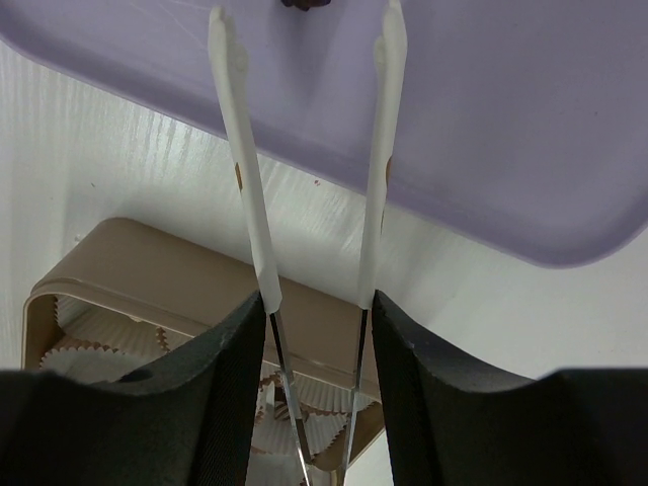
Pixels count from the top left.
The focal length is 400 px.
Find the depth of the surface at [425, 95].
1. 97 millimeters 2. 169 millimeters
2. 169 millimeters

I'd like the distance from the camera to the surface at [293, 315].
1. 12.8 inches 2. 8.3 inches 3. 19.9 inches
2. 8.3 inches

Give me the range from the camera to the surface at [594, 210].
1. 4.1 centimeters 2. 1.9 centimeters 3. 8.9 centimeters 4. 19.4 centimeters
4. 19.4 centimeters

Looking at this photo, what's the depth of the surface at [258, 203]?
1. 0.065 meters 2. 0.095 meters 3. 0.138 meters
3. 0.138 meters

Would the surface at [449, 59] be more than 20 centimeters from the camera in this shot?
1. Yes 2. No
2. No

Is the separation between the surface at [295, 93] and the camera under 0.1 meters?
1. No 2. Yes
1. No

